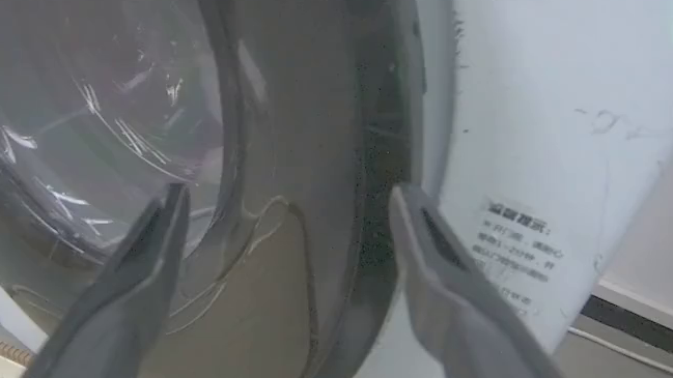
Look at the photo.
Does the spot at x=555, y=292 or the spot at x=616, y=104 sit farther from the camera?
the spot at x=555, y=292

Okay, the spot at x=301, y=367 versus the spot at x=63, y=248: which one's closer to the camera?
the spot at x=301, y=367

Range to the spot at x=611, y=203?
0.176 m

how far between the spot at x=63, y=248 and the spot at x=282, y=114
0.283 m

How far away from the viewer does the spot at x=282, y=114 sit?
0.157 m

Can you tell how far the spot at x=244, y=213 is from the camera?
0.189 m

